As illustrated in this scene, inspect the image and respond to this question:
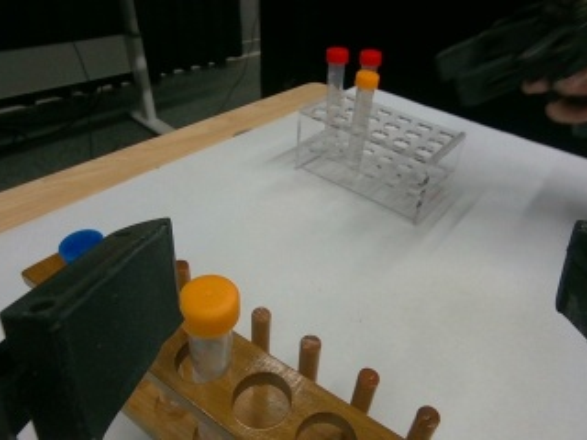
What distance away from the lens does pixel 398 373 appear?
0.256 metres

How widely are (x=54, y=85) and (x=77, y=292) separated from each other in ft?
5.934

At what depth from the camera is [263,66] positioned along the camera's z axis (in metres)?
1.609

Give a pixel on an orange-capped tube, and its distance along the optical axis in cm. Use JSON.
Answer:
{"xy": [210, 323], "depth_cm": 13.8}

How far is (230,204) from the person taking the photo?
398mm

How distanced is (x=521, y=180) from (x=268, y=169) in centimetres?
30.0

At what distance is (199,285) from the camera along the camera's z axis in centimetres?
14.6

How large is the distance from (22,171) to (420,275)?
1661 millimetres

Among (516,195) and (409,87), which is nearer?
(516,195)

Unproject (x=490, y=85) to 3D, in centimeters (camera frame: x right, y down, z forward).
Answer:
(14.5, -9.9, 28.0)

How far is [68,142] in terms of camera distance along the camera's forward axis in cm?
173.6

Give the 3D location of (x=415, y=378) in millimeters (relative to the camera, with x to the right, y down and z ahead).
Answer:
(80, 104, 253)

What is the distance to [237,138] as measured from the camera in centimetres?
51.1

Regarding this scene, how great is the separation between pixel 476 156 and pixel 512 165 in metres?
0.046

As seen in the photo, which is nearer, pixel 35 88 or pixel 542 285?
pixel 542 285

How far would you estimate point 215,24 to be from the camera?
2411 millimetres

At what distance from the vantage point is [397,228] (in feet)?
1.234

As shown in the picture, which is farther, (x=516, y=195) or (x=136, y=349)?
(x=516, y=195)
